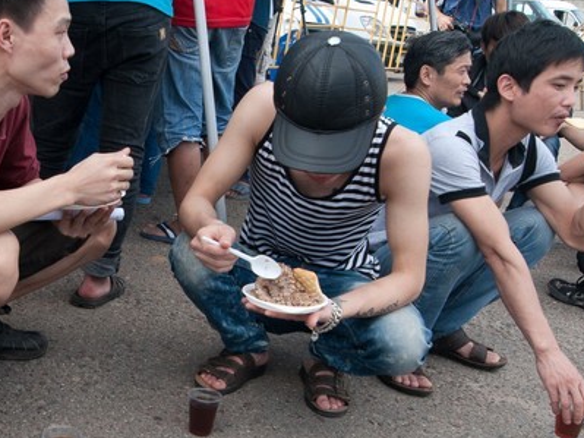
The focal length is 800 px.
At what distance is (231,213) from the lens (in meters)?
5.18

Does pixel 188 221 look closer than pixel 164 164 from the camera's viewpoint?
Yes

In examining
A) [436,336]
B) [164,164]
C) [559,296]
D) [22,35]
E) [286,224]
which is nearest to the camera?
[22,35]

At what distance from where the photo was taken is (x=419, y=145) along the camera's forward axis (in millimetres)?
2670

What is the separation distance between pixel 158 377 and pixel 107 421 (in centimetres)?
37

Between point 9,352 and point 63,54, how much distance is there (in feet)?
3.74

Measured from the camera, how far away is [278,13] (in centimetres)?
760

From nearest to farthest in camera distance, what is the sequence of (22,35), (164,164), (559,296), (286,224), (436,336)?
1. (22,35)
2. (286,224)
3. (436,336)
4. (559,296)
5. (164,164)

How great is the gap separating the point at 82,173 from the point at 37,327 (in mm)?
1151

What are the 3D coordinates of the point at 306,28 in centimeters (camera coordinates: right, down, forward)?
(19, -289, 1237)

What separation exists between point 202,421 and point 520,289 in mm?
1178

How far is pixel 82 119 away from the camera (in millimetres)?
3386

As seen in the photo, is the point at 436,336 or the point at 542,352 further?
the point at 436,336

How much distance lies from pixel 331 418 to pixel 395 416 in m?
0.27

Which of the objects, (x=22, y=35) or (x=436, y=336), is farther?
(x=436, y=336)

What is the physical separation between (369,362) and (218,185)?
814mm

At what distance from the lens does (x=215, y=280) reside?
284 cm

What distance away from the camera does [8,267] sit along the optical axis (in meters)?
2.23

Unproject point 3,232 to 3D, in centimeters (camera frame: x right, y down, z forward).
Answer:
(-83, 4, 225)

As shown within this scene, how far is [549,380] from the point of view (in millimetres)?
2729

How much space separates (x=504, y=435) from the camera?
9.98 feet

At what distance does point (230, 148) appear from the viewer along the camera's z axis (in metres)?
2.77

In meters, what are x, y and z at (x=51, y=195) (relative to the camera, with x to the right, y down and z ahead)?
(-0.69, -0.07, 2.25)
